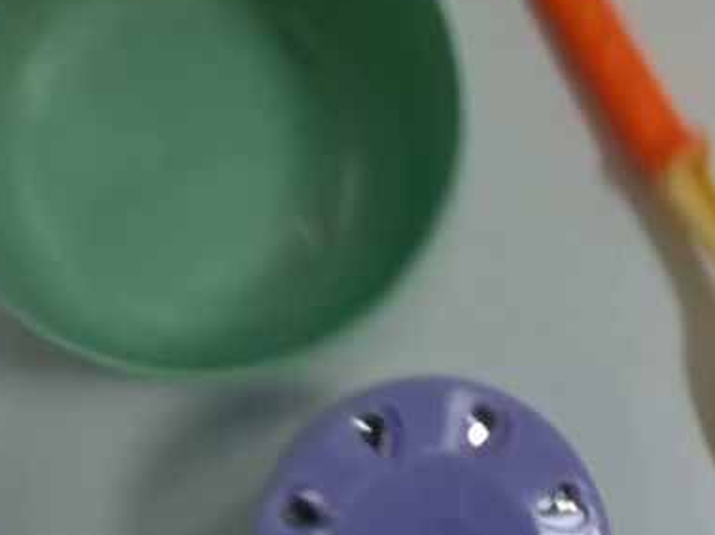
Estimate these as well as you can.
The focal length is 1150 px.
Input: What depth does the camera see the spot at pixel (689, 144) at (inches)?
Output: 11.7
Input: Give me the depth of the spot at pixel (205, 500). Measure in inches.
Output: 10.8
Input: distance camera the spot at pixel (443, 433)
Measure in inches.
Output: 8.8
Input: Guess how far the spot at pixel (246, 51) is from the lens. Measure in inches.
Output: 11.4
